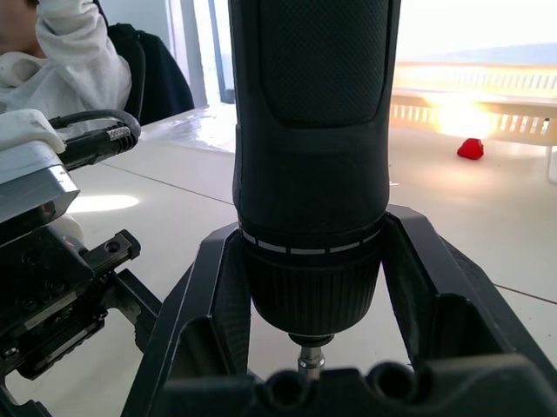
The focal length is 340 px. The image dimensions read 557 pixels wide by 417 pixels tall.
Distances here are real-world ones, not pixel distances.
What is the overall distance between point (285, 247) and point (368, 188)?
0.022 m

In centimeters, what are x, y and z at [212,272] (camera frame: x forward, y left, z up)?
(7.0, 1.4, -1.3)

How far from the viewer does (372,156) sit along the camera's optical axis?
7.1 centimetres

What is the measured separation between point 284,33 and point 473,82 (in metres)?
0.665

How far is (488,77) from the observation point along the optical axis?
575 mm

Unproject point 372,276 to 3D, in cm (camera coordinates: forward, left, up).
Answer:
(8.8, -2.4, -1.8)

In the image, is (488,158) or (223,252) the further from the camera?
(488,158)

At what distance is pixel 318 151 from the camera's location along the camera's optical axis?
6.7cm

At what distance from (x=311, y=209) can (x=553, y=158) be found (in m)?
0.520

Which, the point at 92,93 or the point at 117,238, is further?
the point at 92,93

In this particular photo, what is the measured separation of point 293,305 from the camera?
0.273ft

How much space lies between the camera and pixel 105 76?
0.786 metres

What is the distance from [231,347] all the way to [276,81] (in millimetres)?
52

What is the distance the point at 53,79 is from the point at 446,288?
0.908 metres

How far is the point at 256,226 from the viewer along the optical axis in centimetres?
7.7

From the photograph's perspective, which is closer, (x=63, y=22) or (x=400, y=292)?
(x=400, y=292)

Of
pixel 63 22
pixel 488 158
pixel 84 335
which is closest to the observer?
pixel 84 335

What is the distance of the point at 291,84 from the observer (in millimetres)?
64

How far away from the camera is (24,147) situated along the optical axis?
0.094 m

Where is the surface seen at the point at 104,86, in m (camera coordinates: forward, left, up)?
(0.783, 0.408, 0.282)

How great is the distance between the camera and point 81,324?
0.471ft

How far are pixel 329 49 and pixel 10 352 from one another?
14.3cm

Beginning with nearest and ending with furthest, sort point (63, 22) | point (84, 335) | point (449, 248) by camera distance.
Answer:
point (449, 248) → point (84, 335) → point (63, 22)
